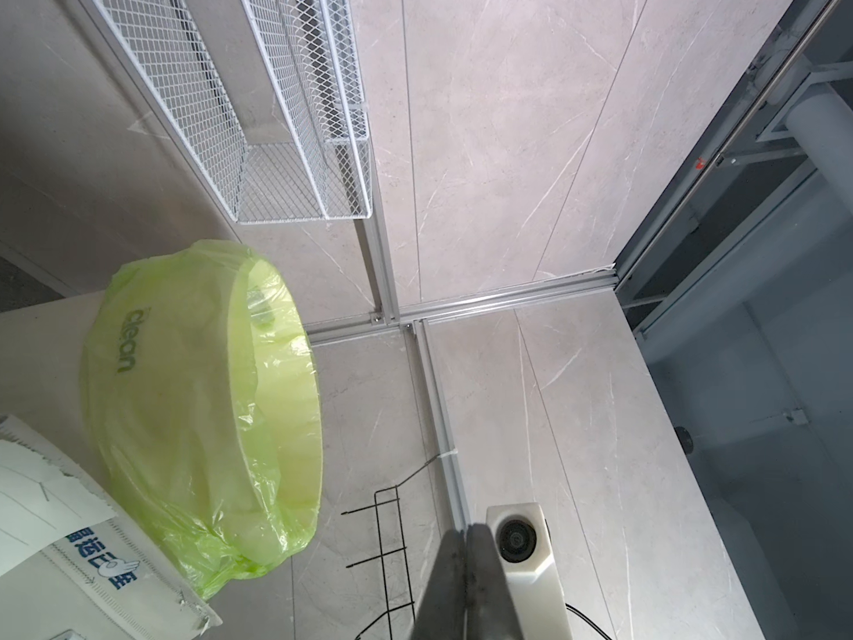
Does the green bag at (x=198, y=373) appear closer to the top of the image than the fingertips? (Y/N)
Y.
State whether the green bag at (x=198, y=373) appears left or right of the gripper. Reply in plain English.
Left, as far as I can tell.
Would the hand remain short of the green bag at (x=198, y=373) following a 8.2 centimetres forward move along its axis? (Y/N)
Y
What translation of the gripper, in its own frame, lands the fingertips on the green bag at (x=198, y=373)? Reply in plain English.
It's 18.4 centimetres to the left, 5.6 centimetres down and 16.5 centimetres forward.
